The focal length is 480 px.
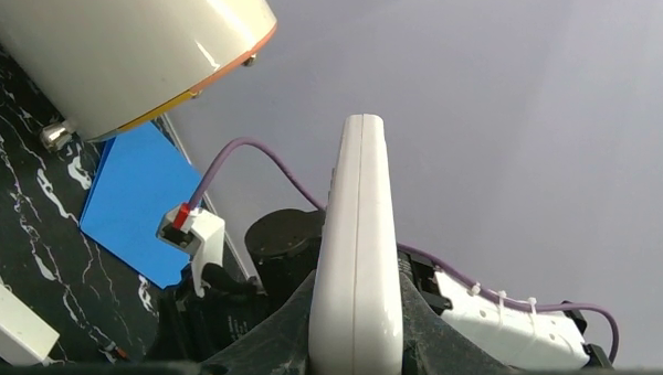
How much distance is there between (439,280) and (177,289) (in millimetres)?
226

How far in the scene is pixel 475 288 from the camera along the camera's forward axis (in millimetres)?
437

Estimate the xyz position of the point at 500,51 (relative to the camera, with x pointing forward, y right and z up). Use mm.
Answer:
(722, 256, 207)

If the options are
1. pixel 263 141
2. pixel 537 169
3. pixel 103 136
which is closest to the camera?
pixel 103 136

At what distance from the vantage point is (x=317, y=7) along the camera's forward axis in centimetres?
76.0

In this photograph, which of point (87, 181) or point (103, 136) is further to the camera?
point (87, 181)

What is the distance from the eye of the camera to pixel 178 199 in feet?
2.20

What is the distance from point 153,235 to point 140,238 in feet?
0.08

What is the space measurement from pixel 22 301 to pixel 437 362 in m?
0.43

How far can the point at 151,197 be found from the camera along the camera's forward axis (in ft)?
2.03

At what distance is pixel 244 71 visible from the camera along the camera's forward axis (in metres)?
0.80

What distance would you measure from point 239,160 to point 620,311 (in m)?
0.71

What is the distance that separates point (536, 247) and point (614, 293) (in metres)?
0.16

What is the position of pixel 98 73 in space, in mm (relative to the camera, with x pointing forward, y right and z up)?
(435, -201, 98)

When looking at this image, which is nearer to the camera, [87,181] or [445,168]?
[87,181]

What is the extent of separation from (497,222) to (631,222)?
21.6cm

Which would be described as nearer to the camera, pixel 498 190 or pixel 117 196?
pixel 117 196

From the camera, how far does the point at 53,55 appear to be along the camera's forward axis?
17.05 inches

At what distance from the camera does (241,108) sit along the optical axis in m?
0.81

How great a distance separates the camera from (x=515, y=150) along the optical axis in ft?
2.46

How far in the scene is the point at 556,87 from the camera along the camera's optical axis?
0.72 m

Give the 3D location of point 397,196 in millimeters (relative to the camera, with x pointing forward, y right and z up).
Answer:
(802, 112, -17)

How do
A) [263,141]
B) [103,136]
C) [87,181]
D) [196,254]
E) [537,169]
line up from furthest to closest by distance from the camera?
[263,141] → [537,169] → [87,181] → [103,136] → [196,254]
